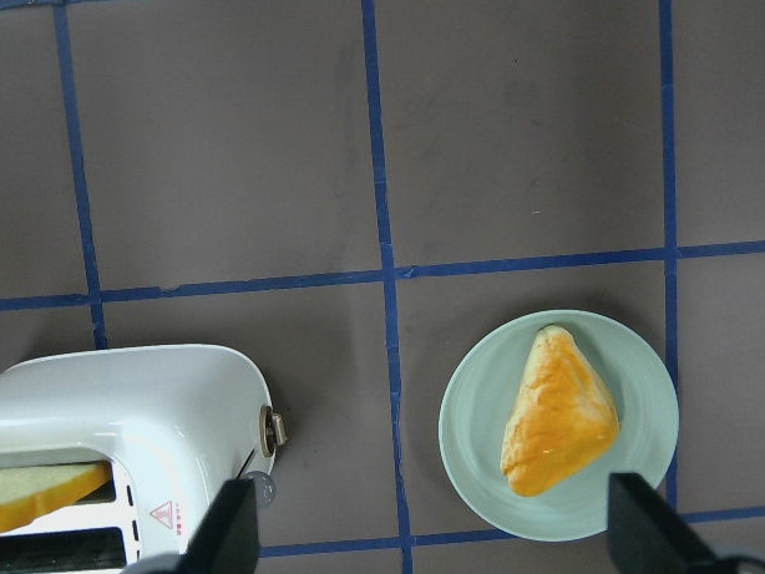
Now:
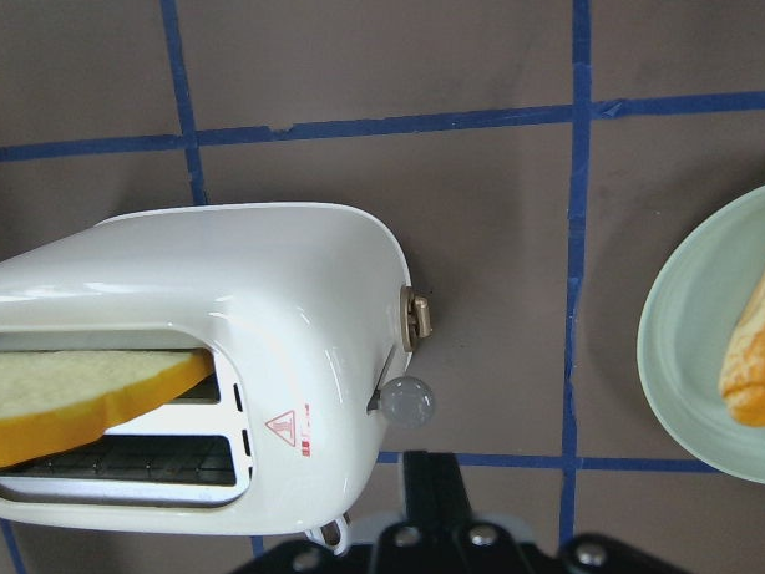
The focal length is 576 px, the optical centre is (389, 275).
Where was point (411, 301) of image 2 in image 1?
[269, 417]
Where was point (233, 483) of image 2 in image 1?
[124, 565]
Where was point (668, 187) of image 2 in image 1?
[452, 324]
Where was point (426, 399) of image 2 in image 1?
[269, 487]
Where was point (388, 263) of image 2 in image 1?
[250, 389]
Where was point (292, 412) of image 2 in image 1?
[169, 503]
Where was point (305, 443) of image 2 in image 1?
[179, 526]
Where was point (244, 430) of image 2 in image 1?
[134, 520]
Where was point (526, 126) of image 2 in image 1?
[351, 284]
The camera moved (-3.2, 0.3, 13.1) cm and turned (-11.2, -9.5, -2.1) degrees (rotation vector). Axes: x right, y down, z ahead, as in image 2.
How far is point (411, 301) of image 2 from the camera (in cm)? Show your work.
Same point in image 1: (269, 417)
Lens distortion: small
Corrected for the turn = (269, 417) rotated by (11.2, 9.5, 2.1) degrees = (366, 297)
Shift in x = 366 - 411 = -45 px
Pixels from centre = 366 - 389 = -23 px
Depth = (focal length * move right - pixels from centre * move ahead) / shift = (576 * (-3.2) - (-23) * 13.1) / (-45) = (-1843.2 - (-301.3)) / (-45) = -1541.9 / (-45) = 34.3 cm
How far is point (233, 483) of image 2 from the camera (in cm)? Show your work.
Same point in image 1: (124, 565)
Lens distortion: small
Corrected for the turn = (124, 565) rotated by (11.2, 9.5, 2.1) degrees = (239, 416)
Shift in y = 416 - 483 = -67 px
Pixels from centre = 416 - 275 = 141 px
Depth = (focal length * move down - pixels from centre * move ahead) / shift = (576 * 0.3 - 141 * 13.1) / (-67) = (172.8 - 1847.1) / (-67) = -1674.3 / (-67) = 25.0 cm
